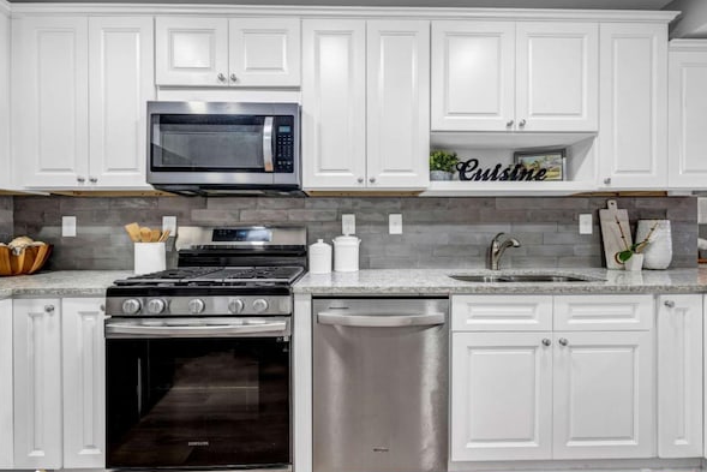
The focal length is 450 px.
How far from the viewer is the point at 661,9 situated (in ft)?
8.58

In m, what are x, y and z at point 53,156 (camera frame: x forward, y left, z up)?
(2.35, 1.53, 0.40)

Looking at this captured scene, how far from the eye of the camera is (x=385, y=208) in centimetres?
271

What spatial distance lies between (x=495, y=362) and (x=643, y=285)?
76 cm

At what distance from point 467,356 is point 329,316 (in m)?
0.65

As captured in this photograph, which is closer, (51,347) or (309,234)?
(51,347)

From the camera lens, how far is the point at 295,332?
2.01 metres

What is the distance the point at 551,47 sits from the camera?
7.74 feet

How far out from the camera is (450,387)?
80.3 inches

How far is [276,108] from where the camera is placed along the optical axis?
2255mm

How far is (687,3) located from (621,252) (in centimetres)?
139

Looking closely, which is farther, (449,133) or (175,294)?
(449,133)

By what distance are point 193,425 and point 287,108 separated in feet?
4.95

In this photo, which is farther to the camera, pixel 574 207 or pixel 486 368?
pixel 574 207

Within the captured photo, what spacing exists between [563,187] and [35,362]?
8.77ft

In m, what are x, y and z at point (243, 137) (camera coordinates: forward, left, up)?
(2.26, 0.55, 0.49)

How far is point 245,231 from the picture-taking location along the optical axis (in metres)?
2.65

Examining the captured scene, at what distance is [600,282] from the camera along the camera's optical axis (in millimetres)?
2104

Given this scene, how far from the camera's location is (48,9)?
233 cm

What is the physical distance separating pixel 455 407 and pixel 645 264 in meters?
1.50

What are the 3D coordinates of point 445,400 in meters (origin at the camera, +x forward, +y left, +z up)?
(2.03, -0.42, -0.74)
